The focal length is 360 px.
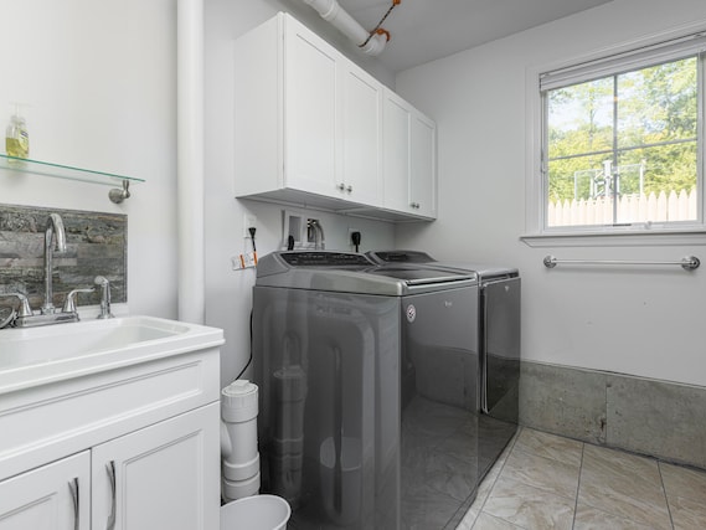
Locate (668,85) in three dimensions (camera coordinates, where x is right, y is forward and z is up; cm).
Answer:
(188, 222, 108)

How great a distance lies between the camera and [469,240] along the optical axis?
2798mm

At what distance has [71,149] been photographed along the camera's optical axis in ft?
4.04

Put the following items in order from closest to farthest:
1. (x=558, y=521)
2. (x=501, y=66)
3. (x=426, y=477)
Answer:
1. (x=426, y=477)
2. (x=558, y=521)
3. (x=501, y=66)

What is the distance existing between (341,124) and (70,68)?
3.84 ft

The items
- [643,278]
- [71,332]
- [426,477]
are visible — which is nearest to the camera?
[71,332]

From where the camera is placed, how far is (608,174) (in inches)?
94.5

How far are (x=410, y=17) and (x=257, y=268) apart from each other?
1955 millimetres

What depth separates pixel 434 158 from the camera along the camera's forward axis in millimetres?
2911

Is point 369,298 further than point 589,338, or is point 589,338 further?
point 589,338

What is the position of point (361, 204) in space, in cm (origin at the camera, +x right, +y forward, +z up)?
(5, 210, 36)

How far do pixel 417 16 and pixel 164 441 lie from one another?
2.70 metres

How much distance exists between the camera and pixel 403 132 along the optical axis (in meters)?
2.50

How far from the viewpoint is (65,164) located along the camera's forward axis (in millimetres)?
1214

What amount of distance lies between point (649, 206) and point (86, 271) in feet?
9.78

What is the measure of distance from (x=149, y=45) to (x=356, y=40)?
1.33 m

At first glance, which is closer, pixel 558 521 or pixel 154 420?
pixel 154 420

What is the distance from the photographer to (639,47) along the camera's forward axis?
223 cm

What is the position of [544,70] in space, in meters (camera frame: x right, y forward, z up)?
(1.30, 2.50, 1.33)

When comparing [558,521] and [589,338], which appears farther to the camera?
[589,338]

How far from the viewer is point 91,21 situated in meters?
1.28

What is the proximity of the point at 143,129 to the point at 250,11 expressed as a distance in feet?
3.08

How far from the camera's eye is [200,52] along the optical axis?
1.43m
